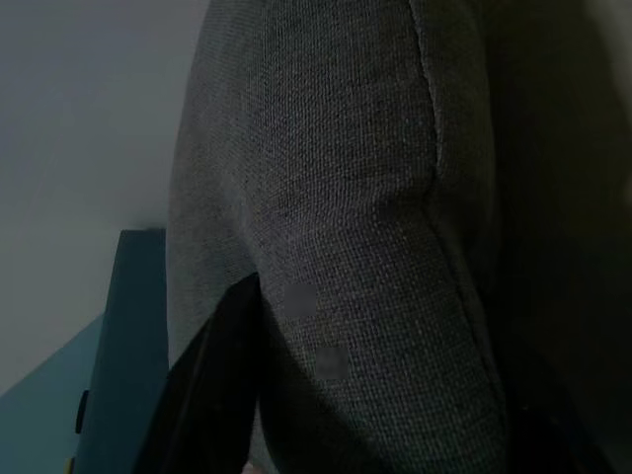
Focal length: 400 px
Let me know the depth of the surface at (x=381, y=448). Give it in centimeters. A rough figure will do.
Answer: 7cm
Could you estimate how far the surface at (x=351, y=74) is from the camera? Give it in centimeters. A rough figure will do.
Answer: 8cm
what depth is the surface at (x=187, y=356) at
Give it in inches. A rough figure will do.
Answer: 3in
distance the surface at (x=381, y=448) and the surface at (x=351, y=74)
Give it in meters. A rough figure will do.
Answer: 0.07m
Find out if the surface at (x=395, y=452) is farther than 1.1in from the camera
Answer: yes
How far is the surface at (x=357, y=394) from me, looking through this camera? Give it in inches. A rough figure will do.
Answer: 3in
